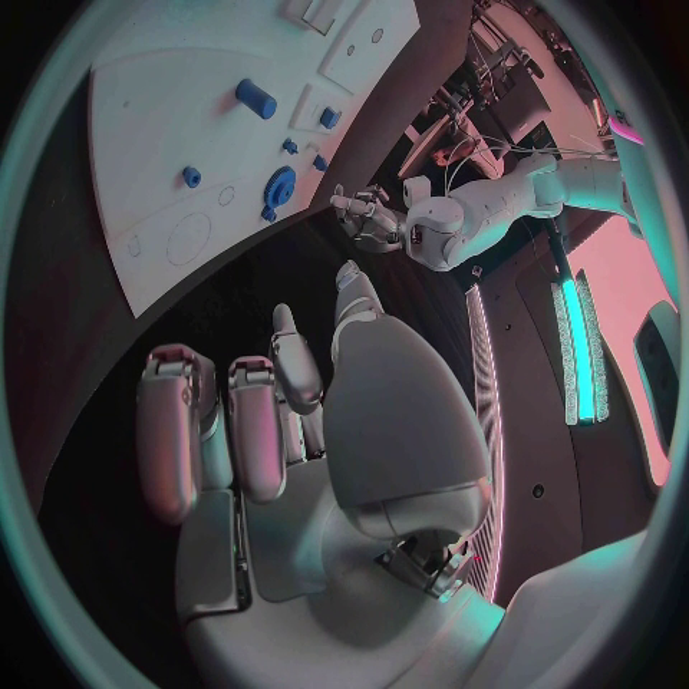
**Question:** Looking at this photo, what's the depth of point (477, 404)?
[A] 36 centimetres [B] 261 centimetres [C] 70 centimetres [D] 135 centimetres
**Answer:** [D] 135 centimetres

**Question:** Point (372, 139) — depth?
[A] 23 centimetres [B] 13 centimetres [C] 8 centimetres [D] 39 centimetres
**Answer:** [D] 39 centimetres

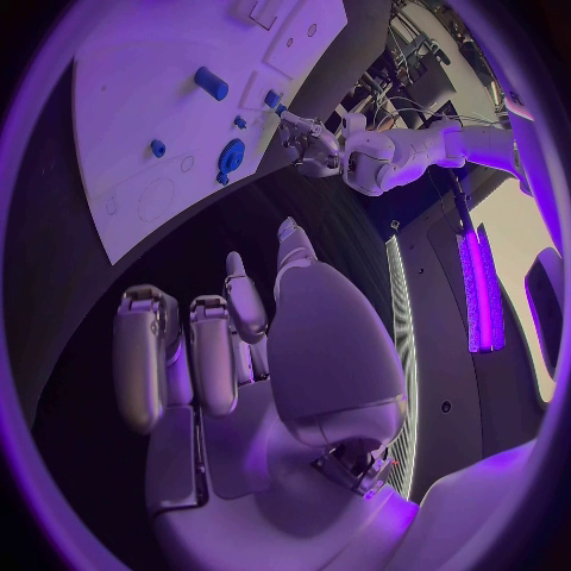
**Question:** Looking at this photo, what's the depth of point (388, 317)?
[A] 370 centimetres [B] 142 centimetres [C] 229 centimetres
**Answer:** [B] 142 centimetres

**Question:** Point (345, 268) — depth?
[A] 17 centimetres [B] 62 centimetres [C] 33 centimetres [D] 116 centimetres
**Answer:** [D] 116 centimetres

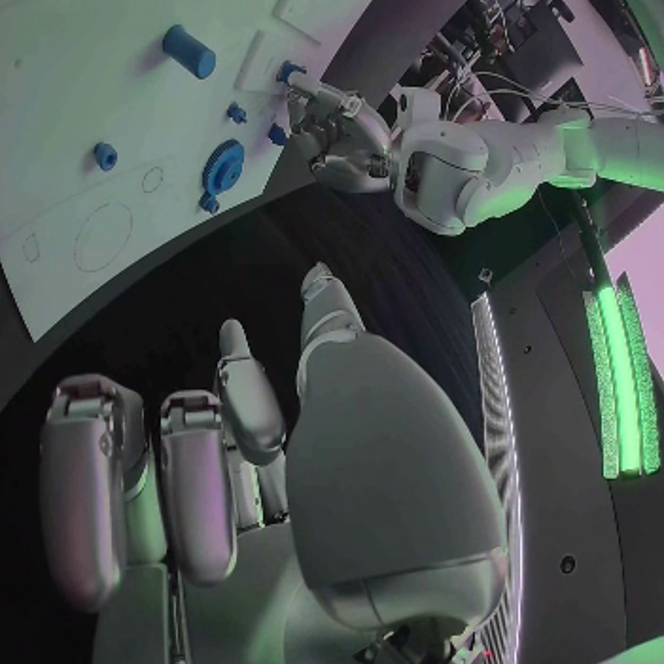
**Question:** Looking at this photo, what's the depth of point (192, 139)?
[A] 9 centimetres [B] 20 centimetres [C] 4 centimetres
**Answer:** [B] 20 centimetres

**Question:** Point (146, 161) — depth?
[A] 34 centimetres [B] 17 centimetres
**Answer:** [B] 17 centimetres

